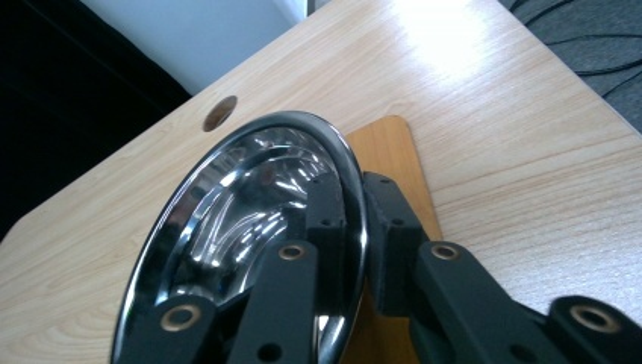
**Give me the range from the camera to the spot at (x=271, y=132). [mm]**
173 millimeters

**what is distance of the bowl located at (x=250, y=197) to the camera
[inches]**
7.3 inches

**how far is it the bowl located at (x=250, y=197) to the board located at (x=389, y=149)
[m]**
0.081 meters

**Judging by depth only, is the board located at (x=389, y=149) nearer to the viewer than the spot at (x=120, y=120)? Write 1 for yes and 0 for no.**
1

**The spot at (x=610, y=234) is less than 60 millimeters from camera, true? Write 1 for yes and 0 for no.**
0

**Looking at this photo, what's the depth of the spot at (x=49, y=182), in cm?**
119.1 centimeters

